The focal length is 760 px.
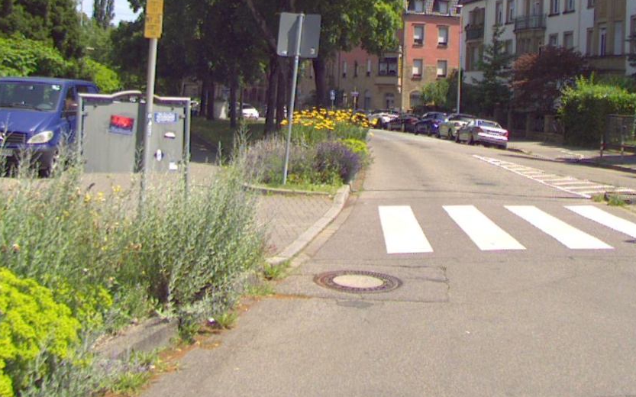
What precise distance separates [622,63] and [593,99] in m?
10.2

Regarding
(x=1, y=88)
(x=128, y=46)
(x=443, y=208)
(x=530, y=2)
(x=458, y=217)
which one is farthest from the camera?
(x=530, y=2)

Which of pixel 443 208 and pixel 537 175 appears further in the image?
pixel 537 175

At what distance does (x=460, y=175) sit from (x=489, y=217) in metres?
7.08

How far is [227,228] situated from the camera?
9.10 meters

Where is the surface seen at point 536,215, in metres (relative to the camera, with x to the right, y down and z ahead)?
(3.02, 0.21, 10.89)

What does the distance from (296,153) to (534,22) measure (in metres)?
47.5

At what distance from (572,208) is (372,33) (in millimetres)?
21671

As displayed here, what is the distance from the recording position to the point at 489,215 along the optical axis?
426 inches

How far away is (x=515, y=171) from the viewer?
1937 cm

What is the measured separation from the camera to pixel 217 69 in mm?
52033

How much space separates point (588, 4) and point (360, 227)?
45117mm

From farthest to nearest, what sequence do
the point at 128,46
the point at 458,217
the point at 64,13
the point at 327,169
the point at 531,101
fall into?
1. the point at 128,46
2. the point at 531,101
3. the point at 64,13
4. the point at 327,169
5. the point at 458,217

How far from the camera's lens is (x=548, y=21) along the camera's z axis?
57.4 m

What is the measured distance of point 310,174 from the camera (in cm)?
1372

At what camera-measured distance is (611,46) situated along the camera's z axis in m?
44.1

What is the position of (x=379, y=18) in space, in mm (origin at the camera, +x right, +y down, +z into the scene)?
(2410, -6850, 29682)

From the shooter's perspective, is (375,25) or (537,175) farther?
(375,25)

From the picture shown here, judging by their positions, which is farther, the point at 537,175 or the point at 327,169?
the point at 537,175

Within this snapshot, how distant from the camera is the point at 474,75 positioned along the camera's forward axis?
54.6 metres

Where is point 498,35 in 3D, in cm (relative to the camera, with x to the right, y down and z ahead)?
(1457, -1265, 6118)

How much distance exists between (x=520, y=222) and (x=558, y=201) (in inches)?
111

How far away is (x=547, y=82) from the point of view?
44272 millimetres
